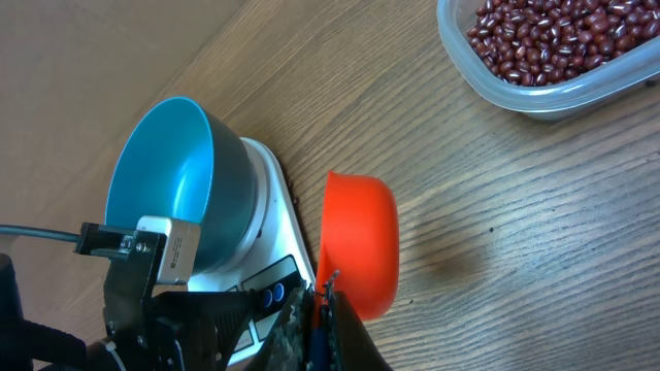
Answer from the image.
Is point <404, 152> nearer to the point the photo was taken from than point <598, 299>? -> Nope.
How much is the distance from point <404, 152> to point <217, 34>? -> 362 millimetres.
Looking at this photo, what's the depth of point <233, 234>? -> 283 millimetres.
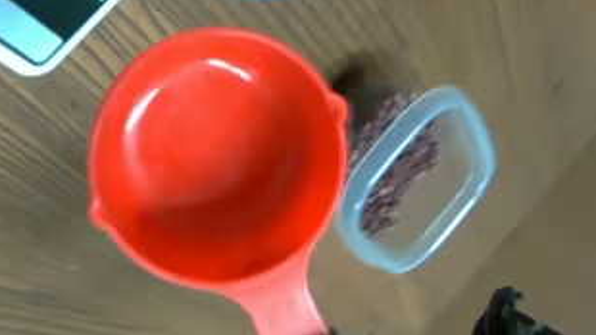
Is point <279, 141> nearer to the point the photo was taken from than point <8, 245>? -> Yep.
How much is the distance from point <504, 45> to point <8, 245>? -> 457 millimetres.
Looking at this photo, what's the depth of point <248, 258>? -> 167 millimetres.
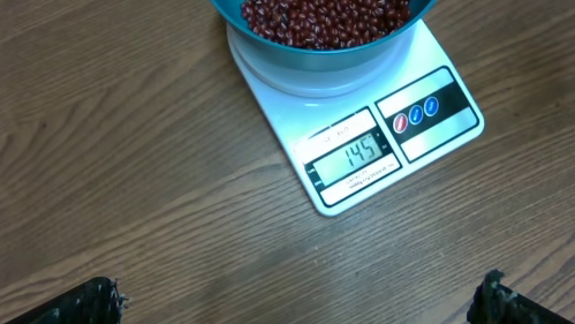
Is point <455, 272> nearer to the point the photo was taken from than point <103, 300>? -> Nope.
How much is the distance from point <103, 300> to point <282, 236>? -> 211 millimetres.
Looking at this photo, what's the depth of point <428, 254>? -> 286 millimetres.
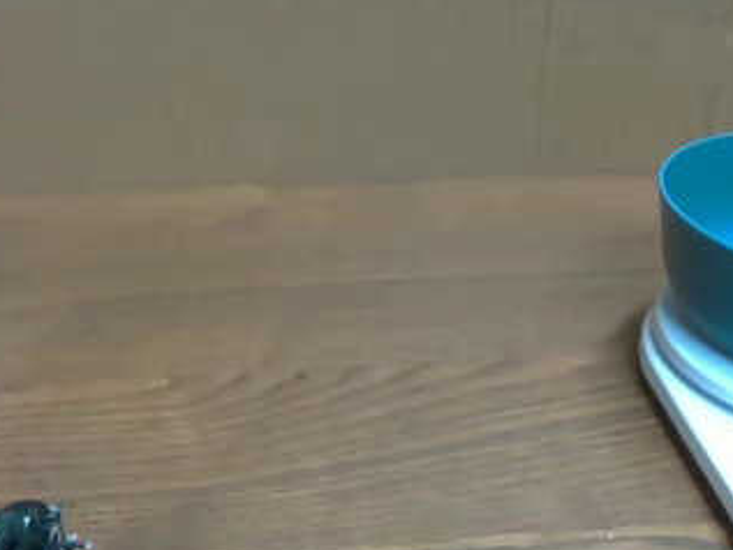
Is point <597, 354> nearer to the point the photo was taken from than point <581, 119>? -> Yep.
How much is the distance from point <465, 192> to point <158, 257>? -> 233 millimetres.
Looking at this photo, what's the depth of point <391, 202>? -> 572 millimetres.
